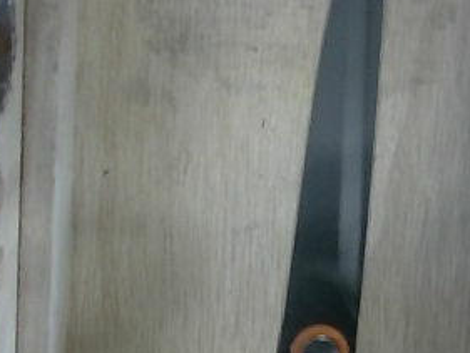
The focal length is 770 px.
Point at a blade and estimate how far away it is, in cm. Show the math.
Position in the image: (337, 169)
Edges: (303, 165), (371, 174)
Apparent size = √((371 - 303)² + (174 - 165)²) = 69 px
Real size ≈ 1.2 cm
Distance from the camera = focal length × real size / apparent size = 770 × 1.2 / 69 = 13.4 cm
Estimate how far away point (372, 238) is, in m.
0.272
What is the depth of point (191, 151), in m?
0.266
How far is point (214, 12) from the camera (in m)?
0.260
